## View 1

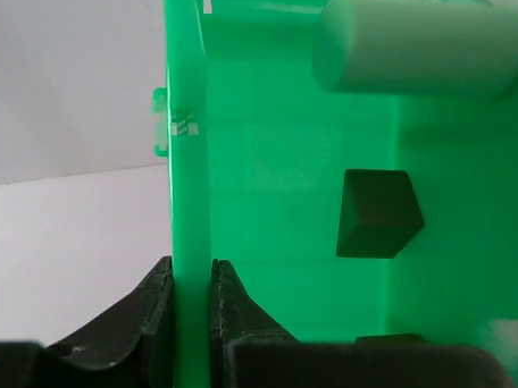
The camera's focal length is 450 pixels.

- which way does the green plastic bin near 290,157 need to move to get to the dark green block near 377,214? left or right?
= right
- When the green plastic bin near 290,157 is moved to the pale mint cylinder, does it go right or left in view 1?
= right
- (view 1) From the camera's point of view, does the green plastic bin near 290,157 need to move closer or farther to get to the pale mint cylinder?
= closer
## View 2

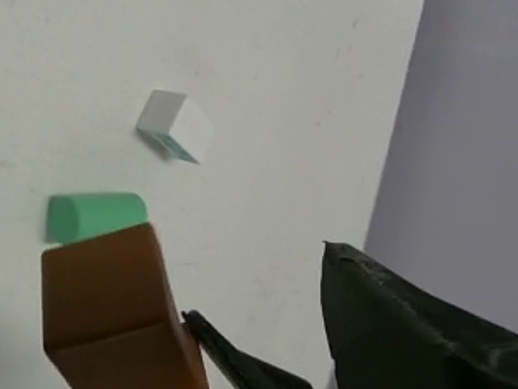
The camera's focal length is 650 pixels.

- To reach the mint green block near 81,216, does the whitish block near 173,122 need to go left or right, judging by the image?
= left
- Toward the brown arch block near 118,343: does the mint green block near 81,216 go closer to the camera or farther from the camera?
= closer
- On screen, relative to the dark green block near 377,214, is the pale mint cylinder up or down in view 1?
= up
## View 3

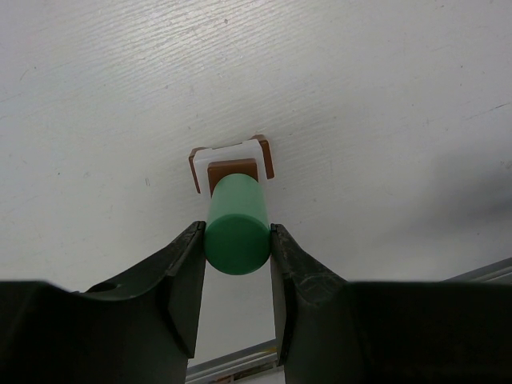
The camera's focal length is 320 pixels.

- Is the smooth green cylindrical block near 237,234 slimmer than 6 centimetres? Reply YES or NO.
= YES
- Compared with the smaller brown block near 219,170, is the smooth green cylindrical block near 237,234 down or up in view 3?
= down
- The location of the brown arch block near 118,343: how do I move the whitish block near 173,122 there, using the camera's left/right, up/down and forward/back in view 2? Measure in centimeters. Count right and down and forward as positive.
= -1.7, 7.5, -27.3
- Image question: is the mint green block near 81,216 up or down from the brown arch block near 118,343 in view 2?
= up
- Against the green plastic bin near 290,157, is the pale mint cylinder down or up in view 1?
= up
